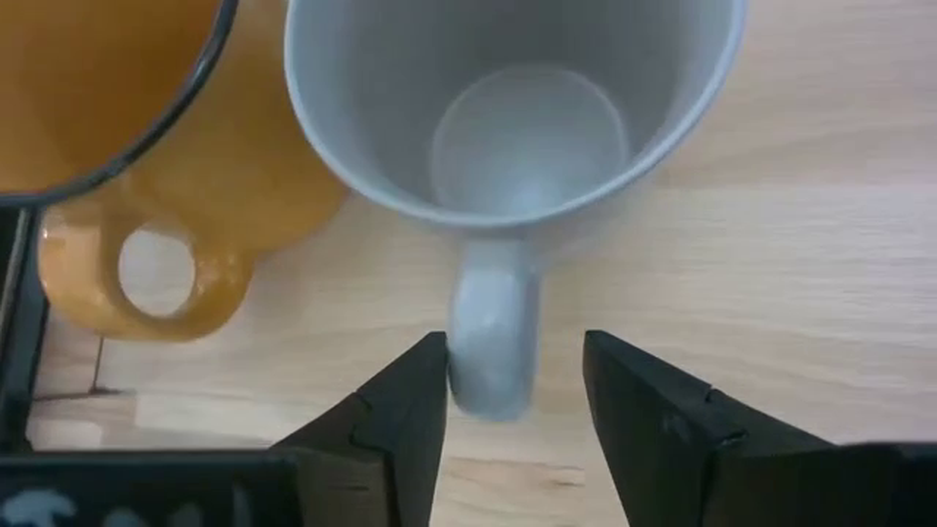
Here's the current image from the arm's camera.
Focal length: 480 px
Q: In the image from the wrist camera, what shift lines the gripper up on the mug near (154, 144)? Report lengths in centimetres. Leave out the unit. Use signs: + is right and down.
A: (-8.5, -4.3)
Q: So how far away from us is the mug near (154, 144) in this picture? Report lengths in centimetres. Leave out the unit.
A: 11.1
